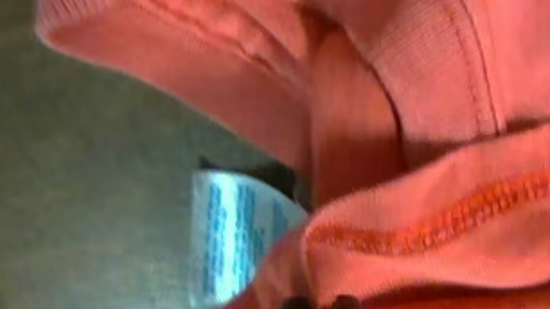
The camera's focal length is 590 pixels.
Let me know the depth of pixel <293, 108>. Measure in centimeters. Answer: 11.3 centimeters
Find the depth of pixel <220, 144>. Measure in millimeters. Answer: 125 millimeters
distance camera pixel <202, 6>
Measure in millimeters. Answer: 109 millimeters
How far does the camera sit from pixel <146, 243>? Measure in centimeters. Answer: 13.7 centimeters
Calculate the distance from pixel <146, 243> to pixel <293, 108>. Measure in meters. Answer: 0.049 meters
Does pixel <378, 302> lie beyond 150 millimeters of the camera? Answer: no
